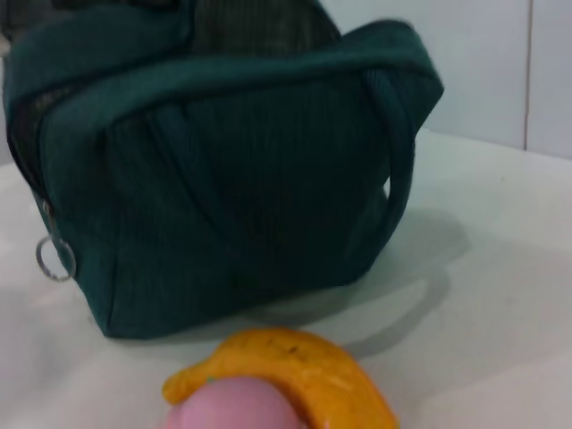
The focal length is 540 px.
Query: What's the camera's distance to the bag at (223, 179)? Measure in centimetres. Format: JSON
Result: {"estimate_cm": 27.6}
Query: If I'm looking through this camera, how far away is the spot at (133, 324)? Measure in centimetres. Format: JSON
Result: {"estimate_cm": 34.5}
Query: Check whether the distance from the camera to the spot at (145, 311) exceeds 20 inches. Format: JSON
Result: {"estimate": false}
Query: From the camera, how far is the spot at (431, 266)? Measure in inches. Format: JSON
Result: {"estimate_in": 15.1}
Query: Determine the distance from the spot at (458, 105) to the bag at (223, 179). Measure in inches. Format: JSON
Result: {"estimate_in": 14.0}
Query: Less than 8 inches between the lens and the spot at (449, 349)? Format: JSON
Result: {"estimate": false}
